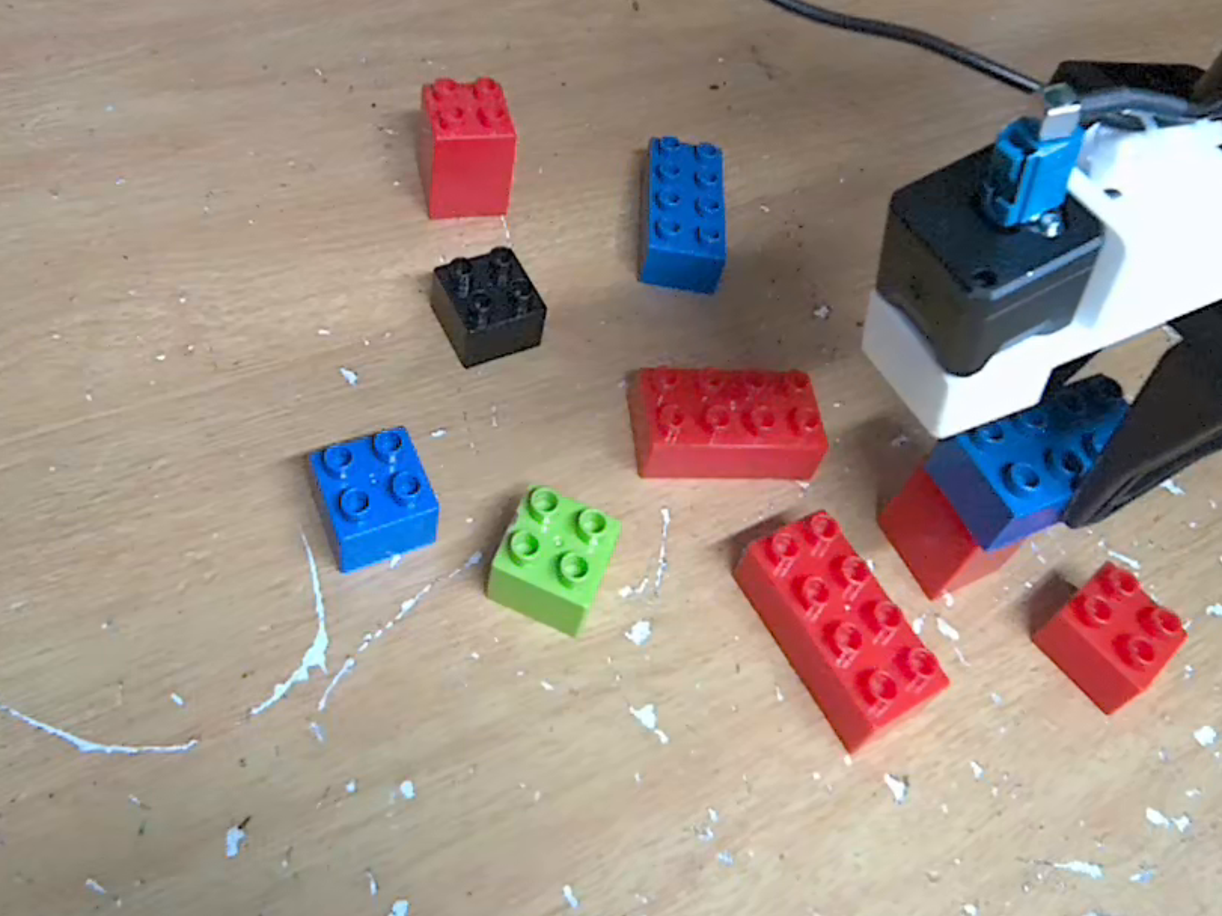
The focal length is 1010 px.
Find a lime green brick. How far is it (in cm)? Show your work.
Pixel: (559, 543)
Opposite edges: (528, 615), (580, 503)
Size in pixels = sqrt((580 - 528)^2 + (615 - 503)^2) = 123 px
Physical size ≈ 3.6 cm
Depth = focal length * physical size / size in pixels = 1010 * 3.6 / 123 = 29.6 cm
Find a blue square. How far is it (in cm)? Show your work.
Pixel: (368, 473)
Opposite edges: (359, 438), (395, 556)
Size in pixels = sqrt((395 - 359)^2 + (556 - 438)^2) = 123 px
Physical size ≈ 3.6 cm
Depth = focal length * physical size / size in pixels = 1010 * 3.6 / 123 = 29.6 cm
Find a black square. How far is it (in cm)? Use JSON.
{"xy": [488, 303], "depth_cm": 35.6}
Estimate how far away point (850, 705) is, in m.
0.297
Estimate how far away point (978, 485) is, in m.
0.298
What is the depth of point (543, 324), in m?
0.383
